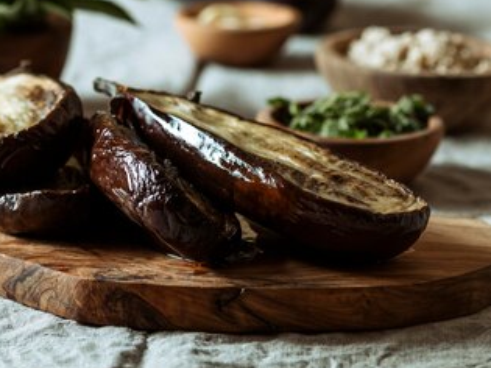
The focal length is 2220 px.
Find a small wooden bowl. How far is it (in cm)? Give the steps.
Pixel: (379, 150)
Edges: (256, 119), (432, 155)
Size in the image = sqrt((432 - 256)^2 + (155 - 119)^2) = 180 px
Actual size: about 10.6 cm
Depth = focal length * actual size / size in the image = 2220 * 10.6 / 180 = 130.7 cm
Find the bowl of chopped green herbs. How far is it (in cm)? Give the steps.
Pixel: (365, 130)
Edges: (262, 109), (438, 144)
Size in the image = sqrt((438 - 262)^2 + (144 - 109)^2) = 179 px
Actual size: about 10.8 cm
Depth = focal length * actual size / size in the image = 2220 * 10.8 / 179 = 133.9 cm
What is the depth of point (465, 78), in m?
1.430
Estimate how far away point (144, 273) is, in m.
1.150
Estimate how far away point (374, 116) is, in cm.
135.0
